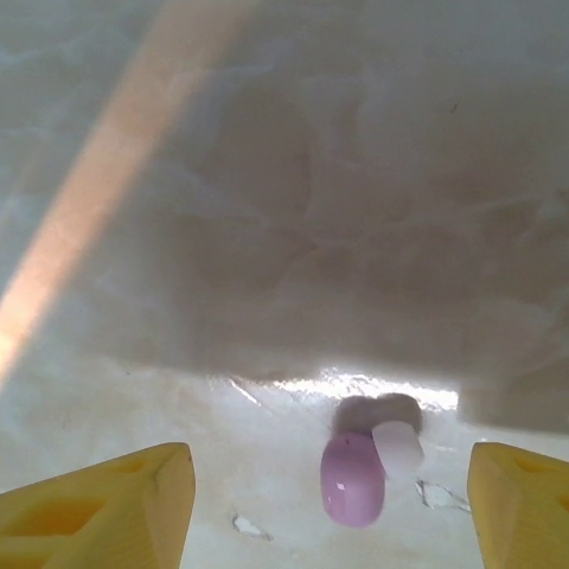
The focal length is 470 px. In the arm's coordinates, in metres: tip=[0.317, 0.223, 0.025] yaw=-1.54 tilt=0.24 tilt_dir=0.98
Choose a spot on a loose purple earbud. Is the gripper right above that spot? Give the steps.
Loose purple earbud: pixel (352, 478)
Where the gripper would land: (338, 442)
Gap right in the picture ≈ 0.004 m
Gap up in the picture ≈ -0.005 m
Picture right, in the arm's axes = (cos(yaw), sin(yaw)) = (cos(-1.54), sin(-1.54)) = (0.031, -1.000)
Picture up, in the arm's axes = (-sin(yaw), cos(yaw)) = (1.000, 0.031)
Move = gap right * picture right + gap up * picture up = 0.004 * (0.031, -1.000) + (-0.005) * (1.000, 0.031) = (-0.005, -0.004) m
Target = tip + move = (0.317, 0.223) + (-0.005, -0.004) = (0.312, 0.219) m
Length of the move = sqrt((-0.005)^2 + (-0.004)^2) = 0.006 m
Lined up (within 0.02 m)? 0.006 < 0.02, so yes
